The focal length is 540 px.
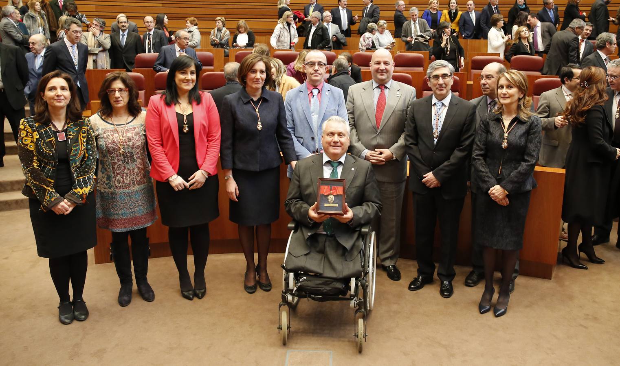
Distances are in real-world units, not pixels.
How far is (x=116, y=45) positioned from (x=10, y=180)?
3092 millimetres

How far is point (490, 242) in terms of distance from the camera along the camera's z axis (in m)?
2.94

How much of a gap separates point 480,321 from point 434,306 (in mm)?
272

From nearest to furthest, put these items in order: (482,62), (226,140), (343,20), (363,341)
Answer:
(363,341), (226,140), (482,62), (343,20)

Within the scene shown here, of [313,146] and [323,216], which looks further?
[313,146]

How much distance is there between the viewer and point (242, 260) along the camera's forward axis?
3.80m

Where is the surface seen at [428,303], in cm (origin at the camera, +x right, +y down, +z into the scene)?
(69, 70, 312)

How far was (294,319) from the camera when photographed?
9.66 ft

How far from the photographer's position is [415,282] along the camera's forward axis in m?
3.31

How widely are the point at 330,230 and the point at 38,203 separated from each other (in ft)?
4.88

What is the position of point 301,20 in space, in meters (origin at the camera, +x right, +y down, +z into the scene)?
(-0.14, -2.75, 9.08)

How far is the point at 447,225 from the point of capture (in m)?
3.19

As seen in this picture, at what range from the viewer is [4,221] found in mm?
4551

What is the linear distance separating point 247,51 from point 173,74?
4365mm

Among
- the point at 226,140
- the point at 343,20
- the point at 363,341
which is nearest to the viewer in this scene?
the point at 363,341

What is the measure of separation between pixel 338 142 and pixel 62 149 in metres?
1.40

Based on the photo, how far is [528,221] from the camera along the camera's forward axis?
3363 millimetres

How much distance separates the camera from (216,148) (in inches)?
120

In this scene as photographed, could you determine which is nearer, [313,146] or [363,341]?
[363,341]

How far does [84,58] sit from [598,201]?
4838mm

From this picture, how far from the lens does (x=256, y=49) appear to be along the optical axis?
15.8 feet

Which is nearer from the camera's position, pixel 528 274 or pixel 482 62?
pixel 528 274

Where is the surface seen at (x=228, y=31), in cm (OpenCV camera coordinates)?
(-130, -241, 857)
